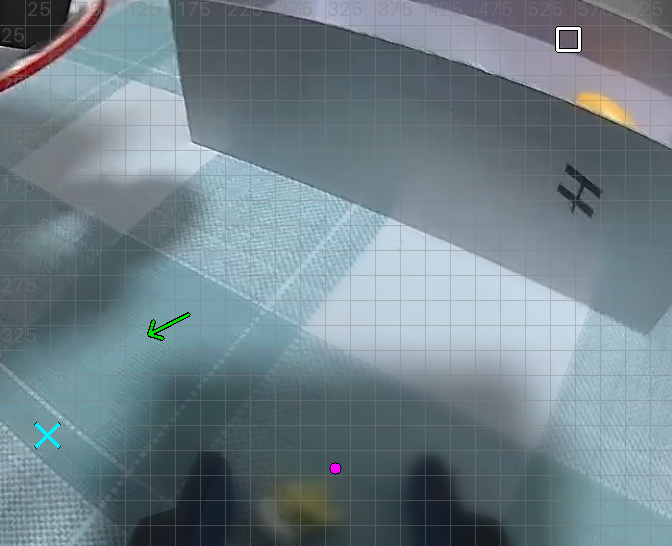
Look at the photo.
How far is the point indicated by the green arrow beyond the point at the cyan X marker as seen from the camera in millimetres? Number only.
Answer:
22
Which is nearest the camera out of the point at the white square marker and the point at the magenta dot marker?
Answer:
point at the magenta dot marker
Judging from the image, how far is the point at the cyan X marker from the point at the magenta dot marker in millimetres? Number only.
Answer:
76
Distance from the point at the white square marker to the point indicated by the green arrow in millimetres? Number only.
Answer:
190
